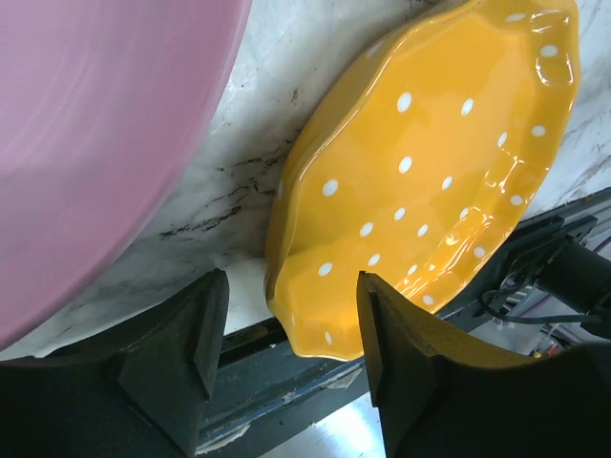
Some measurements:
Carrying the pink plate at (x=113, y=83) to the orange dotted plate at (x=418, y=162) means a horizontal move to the right in the frame.
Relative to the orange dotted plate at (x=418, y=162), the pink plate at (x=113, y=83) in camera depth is closer.
